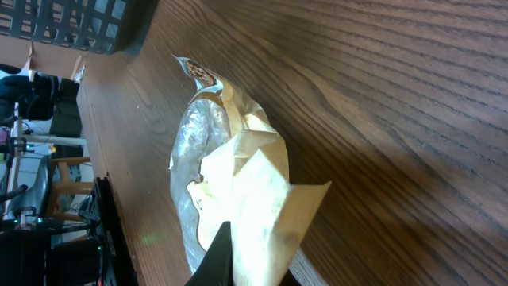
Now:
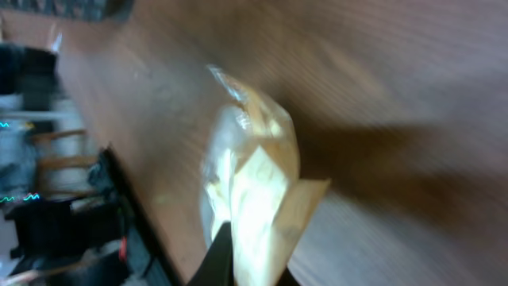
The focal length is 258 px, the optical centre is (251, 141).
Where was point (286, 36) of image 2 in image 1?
[280, 72]
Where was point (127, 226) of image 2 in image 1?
[106, 267]
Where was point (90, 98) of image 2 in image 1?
[97, 126]
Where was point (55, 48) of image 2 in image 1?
[78, 79]
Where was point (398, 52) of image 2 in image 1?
[399, 92]
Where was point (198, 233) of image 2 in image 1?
[176, 285]
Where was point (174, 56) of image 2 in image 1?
[173, 89]
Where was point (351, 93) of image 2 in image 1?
[346, 136]
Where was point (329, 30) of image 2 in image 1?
[323, 66]
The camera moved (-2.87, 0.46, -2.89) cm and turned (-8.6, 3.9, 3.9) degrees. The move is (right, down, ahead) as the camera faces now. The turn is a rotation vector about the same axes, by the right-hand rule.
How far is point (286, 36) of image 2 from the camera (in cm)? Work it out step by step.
Match in image 1: (280, 72)
Lens distortion: small
Corrected for the turn = (280, 72) rotated by (8.6, -3.9, -3.9) degrees = (257, 28)
Shift in x = 257 − 286 = -29 px
Pixels from centre = 257 − 251 = 6 px
Depth = (focal length × move right − pixels from centre × move ahead) / shift = (258 × (-2.87) − 6 × (-2.89)) / (-29) = (-740.46 − (-17.34)) / (-29) = -723.12 / (-29) = 24.9 cm
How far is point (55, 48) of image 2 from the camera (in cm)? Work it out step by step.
Match in image 1: (78, 79)
Lens distortion: small
Corrected for the turn = (78, 79) rotated by (8.6, -3.9, -3.9) degrees = (36, 46)
Shift in x = 36 − 55 = -19 px
Pixels from centre = 36 − 251 = -215 px
Depth = (focal length × move right − pixels from centre × move ahead) / shift = (258 × (-2.87) − (-215) × (-2.89)) / (-19) = (-740.46 − 621.35) / (-19) = -1361.81 / (-19) = 71.7 cm
